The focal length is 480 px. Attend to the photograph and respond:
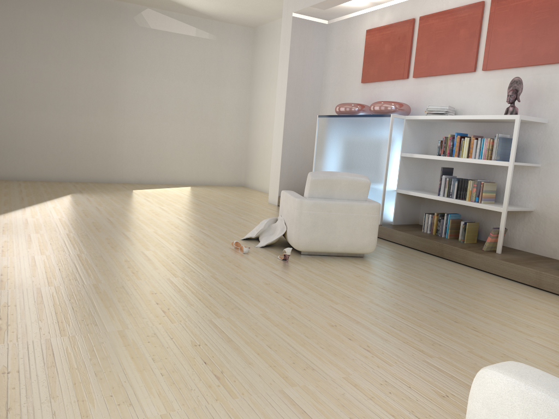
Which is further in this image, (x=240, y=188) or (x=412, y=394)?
(x=240, y=188)

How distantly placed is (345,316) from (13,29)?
8.54m

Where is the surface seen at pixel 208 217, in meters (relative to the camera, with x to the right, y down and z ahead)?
(-0.99, 0.11, 6.70)

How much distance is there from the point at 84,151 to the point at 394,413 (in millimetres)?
8933

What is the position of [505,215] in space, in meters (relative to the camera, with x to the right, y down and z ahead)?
(2.27, 0.06, 4.87)

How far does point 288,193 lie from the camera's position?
5.17 meters

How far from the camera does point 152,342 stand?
2.59 m

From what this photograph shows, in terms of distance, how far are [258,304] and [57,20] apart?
8.11 meters

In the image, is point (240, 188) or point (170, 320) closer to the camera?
point (170, 320)

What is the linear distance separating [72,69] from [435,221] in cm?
737

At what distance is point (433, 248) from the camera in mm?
5355

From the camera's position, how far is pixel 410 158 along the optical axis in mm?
6245

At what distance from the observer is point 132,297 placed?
129 inches

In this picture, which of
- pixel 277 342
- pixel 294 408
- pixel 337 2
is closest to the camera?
pixel 294 408

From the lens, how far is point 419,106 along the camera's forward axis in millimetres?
6495

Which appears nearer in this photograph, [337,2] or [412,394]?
[412,394]

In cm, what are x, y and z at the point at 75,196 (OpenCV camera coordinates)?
(-323, -20, 765)

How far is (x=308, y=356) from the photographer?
258 centimetres

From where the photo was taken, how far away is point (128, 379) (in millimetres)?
2193

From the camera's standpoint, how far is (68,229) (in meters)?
5.20

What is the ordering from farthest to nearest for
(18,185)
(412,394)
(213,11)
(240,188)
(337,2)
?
(240,188)
(213,11)
(18,185)
(337,2)
(412,394)

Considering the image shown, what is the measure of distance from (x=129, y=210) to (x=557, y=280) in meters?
5.19

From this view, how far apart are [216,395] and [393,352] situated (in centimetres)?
109
